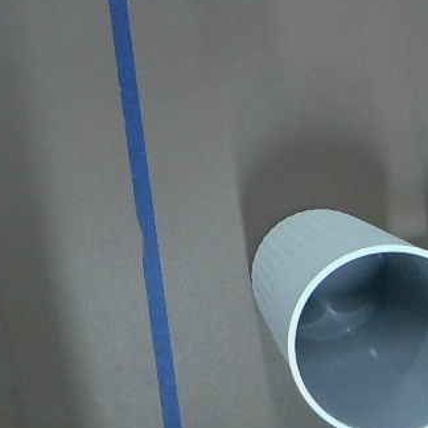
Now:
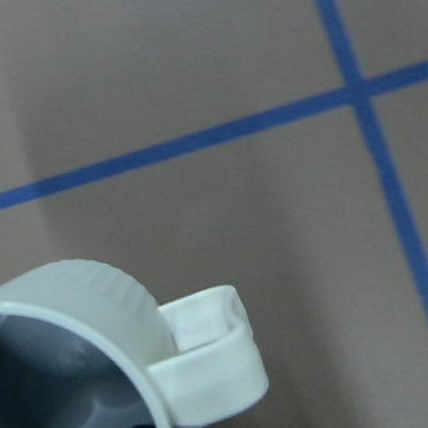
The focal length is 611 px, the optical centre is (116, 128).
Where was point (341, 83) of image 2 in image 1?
out of view
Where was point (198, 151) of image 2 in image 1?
out of view
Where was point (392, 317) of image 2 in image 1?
[95, 107]
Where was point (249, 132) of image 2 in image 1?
out of view
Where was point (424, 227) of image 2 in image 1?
[137, 29]
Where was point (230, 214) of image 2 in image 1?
out of view
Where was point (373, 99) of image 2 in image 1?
out of view
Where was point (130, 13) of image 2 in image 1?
out of view
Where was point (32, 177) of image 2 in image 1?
out of view
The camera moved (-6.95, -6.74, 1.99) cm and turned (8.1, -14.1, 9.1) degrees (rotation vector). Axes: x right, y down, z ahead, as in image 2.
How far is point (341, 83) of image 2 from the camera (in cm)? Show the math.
Same point in image 1: out of view, so can't triangulate
Depth ≈ 33.5 cm
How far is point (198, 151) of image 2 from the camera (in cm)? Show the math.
Same point in image 1: out of view, so can't triangulate
Depth ≈ 35.3 cm
